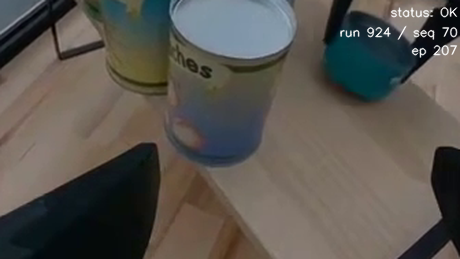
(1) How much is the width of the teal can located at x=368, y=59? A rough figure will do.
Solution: 59 millimetres
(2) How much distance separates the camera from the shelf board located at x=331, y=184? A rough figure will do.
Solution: 296 millimetres
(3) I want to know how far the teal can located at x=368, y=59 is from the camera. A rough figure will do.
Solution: 326 millimetres
